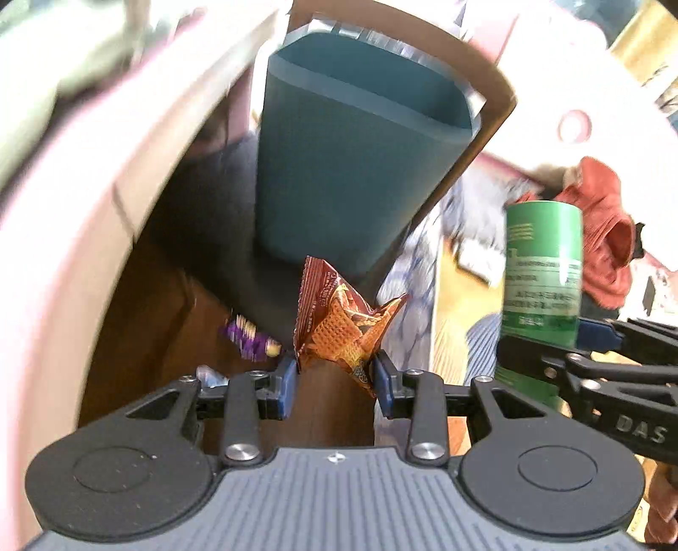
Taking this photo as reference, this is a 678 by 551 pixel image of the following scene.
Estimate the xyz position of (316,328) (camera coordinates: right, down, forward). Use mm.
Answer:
(-8, 20, 135)

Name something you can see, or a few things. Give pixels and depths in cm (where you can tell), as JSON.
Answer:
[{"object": "teal bin", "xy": [339, 170], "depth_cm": 27.6}, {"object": "crumpled orange snack wrapper", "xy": [339, 326], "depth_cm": 13.0}, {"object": "purple wrapper", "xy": [250, 337]}]

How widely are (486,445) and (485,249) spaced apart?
581 mm

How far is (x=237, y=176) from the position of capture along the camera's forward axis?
52.1 centimetres

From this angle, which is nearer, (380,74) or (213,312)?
(380,74)

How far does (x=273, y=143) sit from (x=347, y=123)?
78 mm

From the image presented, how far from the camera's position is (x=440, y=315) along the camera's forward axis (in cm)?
53.4

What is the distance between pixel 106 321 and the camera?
74.3 centimetres

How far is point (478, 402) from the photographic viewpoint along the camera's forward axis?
80 millimetres

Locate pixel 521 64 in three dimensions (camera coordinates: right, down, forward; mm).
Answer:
(374, -438, 440)

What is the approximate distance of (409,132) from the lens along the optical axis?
0.225 meters

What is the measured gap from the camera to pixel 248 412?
0.250 ft

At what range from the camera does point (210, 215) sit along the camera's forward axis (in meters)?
0.472

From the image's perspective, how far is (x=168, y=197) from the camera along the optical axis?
1.544ft

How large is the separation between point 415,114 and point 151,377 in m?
0.852

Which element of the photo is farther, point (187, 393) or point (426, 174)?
point (426, 174)

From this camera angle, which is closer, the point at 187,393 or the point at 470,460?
the point at 470,460

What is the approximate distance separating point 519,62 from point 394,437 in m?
0.746
